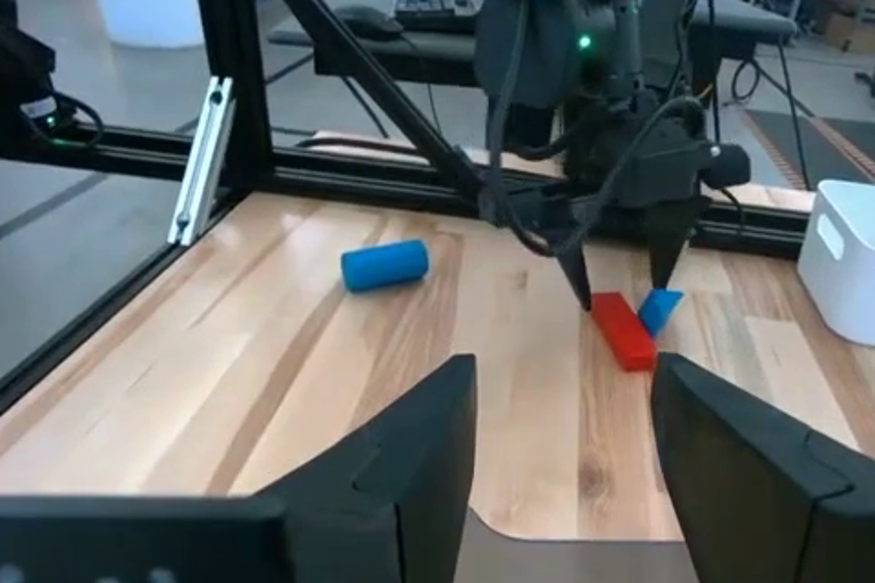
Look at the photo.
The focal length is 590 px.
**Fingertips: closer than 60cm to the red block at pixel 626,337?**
yes

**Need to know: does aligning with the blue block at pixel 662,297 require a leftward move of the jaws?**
no

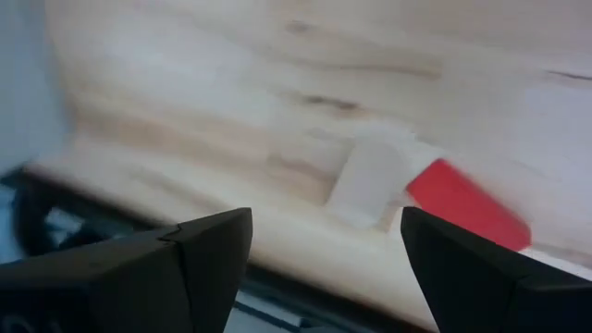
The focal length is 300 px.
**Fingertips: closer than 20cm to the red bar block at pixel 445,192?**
yes

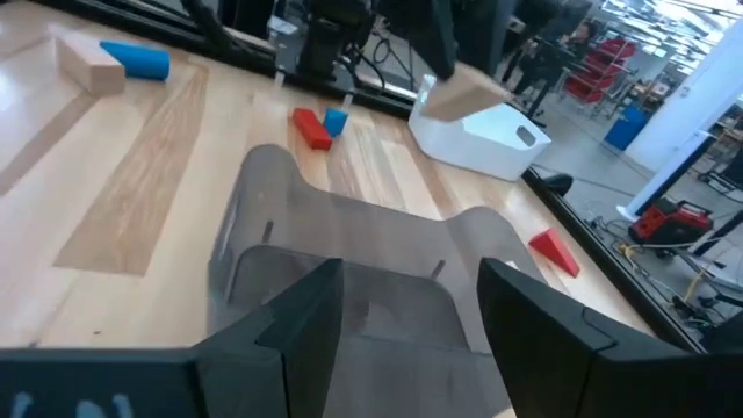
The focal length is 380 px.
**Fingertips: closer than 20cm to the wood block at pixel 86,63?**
no

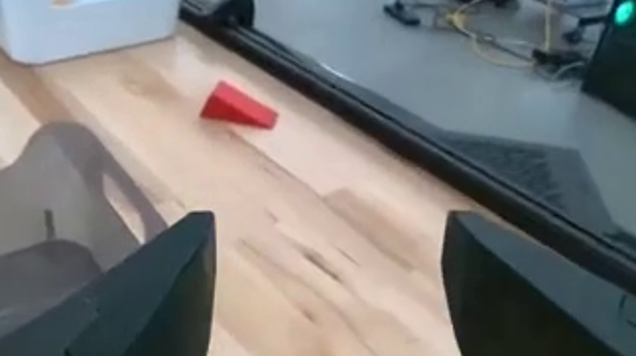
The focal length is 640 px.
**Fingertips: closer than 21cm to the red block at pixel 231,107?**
no

